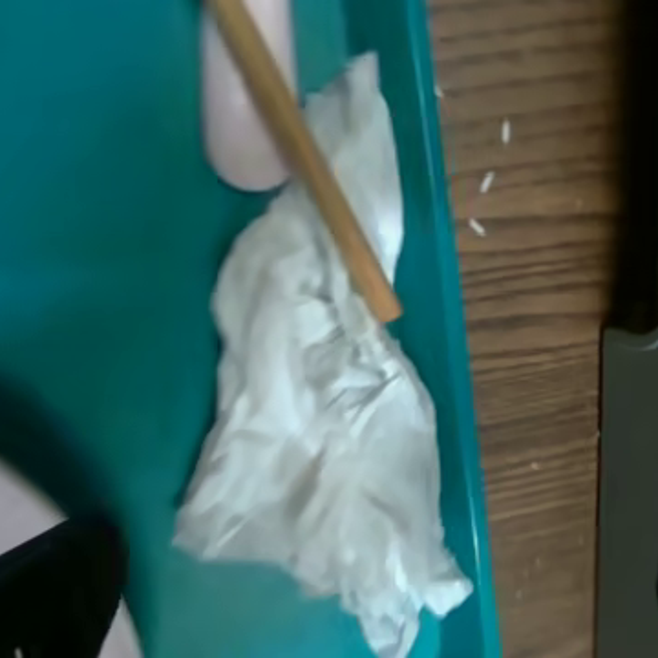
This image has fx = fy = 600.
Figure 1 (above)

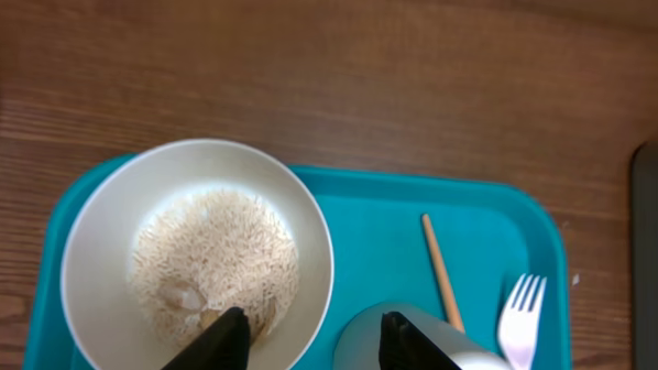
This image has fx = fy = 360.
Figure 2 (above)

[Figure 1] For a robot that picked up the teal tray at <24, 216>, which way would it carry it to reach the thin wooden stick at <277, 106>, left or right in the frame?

Right

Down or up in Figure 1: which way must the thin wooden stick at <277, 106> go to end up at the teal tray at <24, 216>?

Down

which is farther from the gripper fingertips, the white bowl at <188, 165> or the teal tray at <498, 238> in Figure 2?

The teal tray

